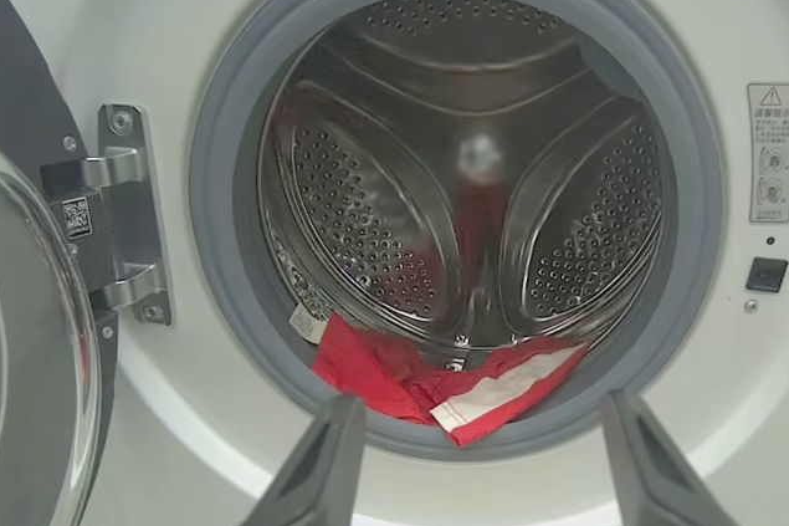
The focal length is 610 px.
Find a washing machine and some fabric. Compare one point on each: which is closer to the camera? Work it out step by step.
Washing machine: pixel (100, 26), depth ≈ 30.5 cm
Fabric: pixel (369, 362), depth ≈ 41.7 cm
Comparison: 30.5 < 41.7
Closer to the camera: washing machine
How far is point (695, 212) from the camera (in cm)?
33.0
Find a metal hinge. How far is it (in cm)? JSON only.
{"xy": [100, 185], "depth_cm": 32.2}
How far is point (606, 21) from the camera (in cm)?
29.5
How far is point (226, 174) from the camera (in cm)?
34.5
